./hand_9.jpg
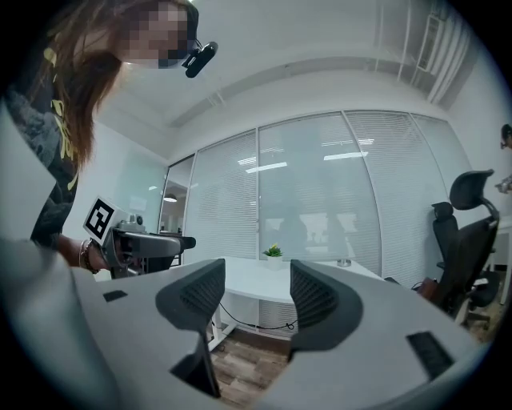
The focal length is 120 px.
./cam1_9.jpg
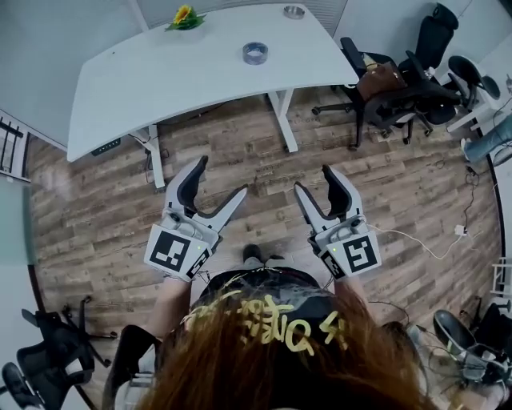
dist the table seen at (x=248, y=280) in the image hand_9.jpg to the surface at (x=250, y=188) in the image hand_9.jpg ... 3 feet.
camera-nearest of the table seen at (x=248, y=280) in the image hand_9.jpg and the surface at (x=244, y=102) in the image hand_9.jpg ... The table seen at (x=248, y=280) in the image hand_9.jpg.
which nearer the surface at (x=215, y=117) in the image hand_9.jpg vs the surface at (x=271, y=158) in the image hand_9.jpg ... The surface at (x=271, y=158) in the image hand_9.jpg.
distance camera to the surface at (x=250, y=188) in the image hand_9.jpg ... 4 feet.
